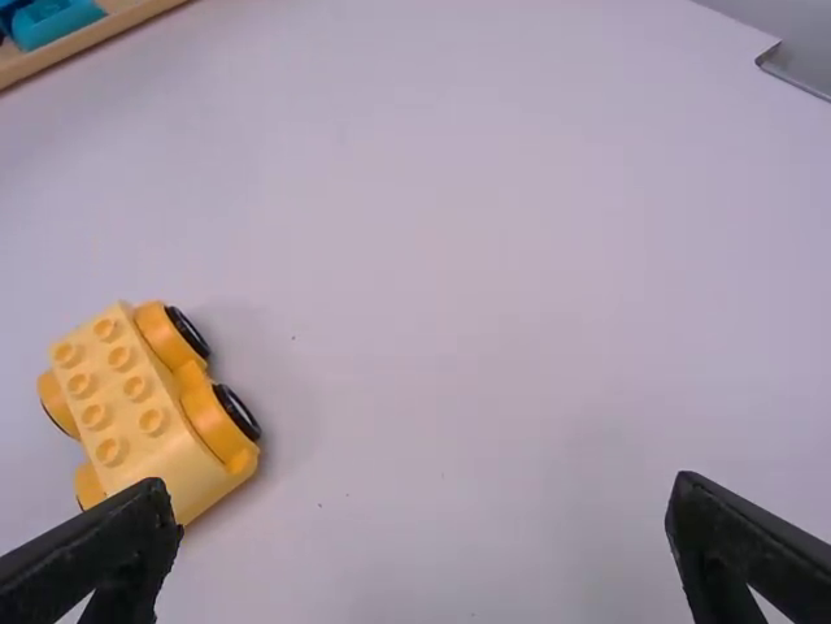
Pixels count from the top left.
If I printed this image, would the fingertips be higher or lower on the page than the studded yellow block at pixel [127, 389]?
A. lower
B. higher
A
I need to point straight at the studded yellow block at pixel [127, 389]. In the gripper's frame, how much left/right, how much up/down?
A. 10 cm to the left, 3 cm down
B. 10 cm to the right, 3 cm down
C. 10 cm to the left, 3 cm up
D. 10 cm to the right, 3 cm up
A
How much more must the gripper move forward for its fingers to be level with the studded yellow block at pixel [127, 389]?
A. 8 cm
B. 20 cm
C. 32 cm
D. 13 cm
A
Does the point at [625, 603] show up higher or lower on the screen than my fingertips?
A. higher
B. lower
B
